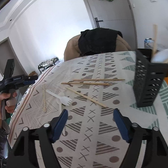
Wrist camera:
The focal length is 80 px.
camera depth of the black slotted utensil holder at (149, 81): 10.5 centimetres
pixel (94, 139) distance from lens: 13.9 centimetres
depth of the lone chopstick at (44, 98): 30.3 centimetres
pixel (70, 131) or the white plastic fork at (64, 99) nearer camera: Pixel (70, 131)
range to pixel (101, 42): 48.9 centimetres
camera proximity pixel (66, 63) vs pixel (57, 50): Pixel (66, 63)
